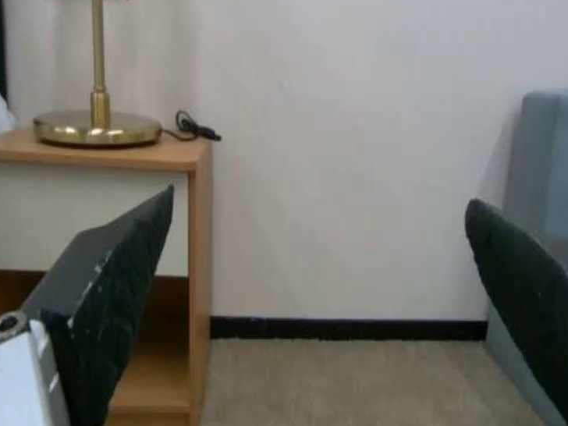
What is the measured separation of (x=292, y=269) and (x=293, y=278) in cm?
2.1

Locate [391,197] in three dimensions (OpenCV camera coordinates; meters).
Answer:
(0.300, -0.032, 1.049)

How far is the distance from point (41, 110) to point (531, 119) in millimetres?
1243

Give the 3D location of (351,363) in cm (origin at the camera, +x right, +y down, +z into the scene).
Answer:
(18.3, 30.2, 101.6)

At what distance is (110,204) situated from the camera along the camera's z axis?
659 millimetres

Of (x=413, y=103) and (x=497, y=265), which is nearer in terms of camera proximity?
(x=497, y=265)

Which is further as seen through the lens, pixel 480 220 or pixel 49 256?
pixel 49 256

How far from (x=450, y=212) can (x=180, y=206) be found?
30.23 inches

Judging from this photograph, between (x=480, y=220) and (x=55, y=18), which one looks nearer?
(x=480, y=220)

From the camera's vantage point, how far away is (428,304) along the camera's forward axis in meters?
1.115

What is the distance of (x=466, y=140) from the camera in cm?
103.3

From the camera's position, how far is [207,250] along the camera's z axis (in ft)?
2.990

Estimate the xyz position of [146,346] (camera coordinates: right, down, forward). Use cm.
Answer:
(-32.0, 23.4, 88.9)

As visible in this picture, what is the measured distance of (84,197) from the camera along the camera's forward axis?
65.2 centimetres

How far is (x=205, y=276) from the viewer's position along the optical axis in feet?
2.851

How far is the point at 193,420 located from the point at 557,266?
2.536 ft

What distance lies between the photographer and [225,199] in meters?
1.016

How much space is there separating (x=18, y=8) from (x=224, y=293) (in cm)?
71.5

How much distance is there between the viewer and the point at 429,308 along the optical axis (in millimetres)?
1118

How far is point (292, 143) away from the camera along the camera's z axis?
3.291 feet

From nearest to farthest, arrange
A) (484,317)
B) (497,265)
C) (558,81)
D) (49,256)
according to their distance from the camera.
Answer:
(497,265) < (49,256) < (558,81) < (484,317)

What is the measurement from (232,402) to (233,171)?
43.0cm

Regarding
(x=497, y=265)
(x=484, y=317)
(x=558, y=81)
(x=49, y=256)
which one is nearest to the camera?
(x=497, y=265)
